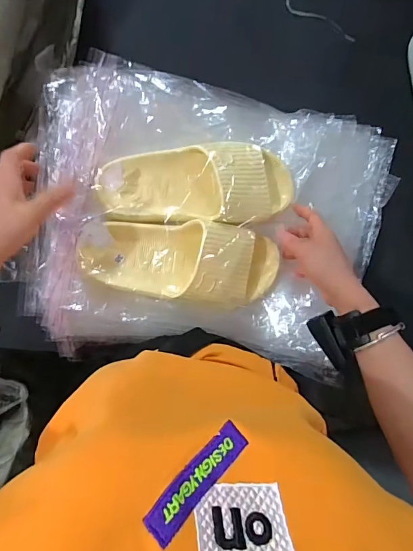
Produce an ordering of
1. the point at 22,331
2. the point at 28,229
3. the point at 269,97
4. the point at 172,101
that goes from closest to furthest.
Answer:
the point at 28,229 < the point at 172,101 < the point at 22,331 < the point at 269,97

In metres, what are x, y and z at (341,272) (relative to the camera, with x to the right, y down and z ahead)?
(0.148, -0.003, 0.430)

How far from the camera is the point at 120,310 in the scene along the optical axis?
0.479 metres

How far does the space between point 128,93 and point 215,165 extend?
0.143 metres

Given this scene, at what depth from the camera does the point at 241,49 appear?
0.554 metres

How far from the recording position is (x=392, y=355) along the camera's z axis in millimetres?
378

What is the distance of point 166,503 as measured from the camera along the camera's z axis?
173mm

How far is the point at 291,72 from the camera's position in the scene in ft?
1.864

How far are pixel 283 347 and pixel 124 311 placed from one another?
0.695 feet

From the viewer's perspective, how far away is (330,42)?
573 mm

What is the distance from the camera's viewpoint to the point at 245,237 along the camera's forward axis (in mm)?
479

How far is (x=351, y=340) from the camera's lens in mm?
414

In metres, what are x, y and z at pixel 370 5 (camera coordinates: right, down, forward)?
(0.239, -0.394, 0.574)

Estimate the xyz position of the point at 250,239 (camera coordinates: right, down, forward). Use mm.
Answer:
(55, -44, 485)

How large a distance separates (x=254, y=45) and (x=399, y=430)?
518mm

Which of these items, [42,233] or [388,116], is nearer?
[42,233]

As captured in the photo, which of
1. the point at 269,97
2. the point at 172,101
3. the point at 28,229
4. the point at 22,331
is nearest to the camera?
the point at 28,229

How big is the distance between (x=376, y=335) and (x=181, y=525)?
0.955 ft

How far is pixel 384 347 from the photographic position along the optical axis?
0.385 m

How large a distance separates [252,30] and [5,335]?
1.746 feet

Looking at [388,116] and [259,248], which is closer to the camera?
[259,248]

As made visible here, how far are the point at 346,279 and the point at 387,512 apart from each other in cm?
26.8

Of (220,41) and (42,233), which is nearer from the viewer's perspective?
(42,233)
